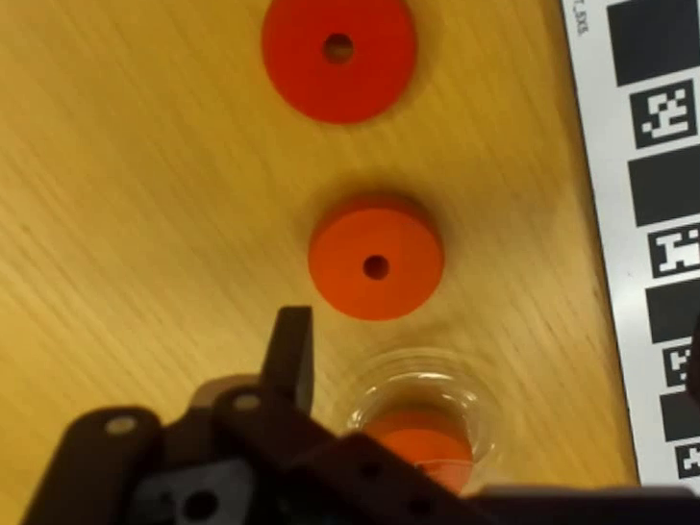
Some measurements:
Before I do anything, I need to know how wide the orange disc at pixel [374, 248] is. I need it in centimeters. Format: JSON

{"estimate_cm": 3.6}

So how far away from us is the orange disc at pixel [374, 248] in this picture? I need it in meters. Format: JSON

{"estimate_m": 0.187}

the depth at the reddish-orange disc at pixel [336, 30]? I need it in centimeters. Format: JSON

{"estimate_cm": 16.2}

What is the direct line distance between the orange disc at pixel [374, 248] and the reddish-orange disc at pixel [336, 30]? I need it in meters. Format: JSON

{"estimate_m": 0.057}

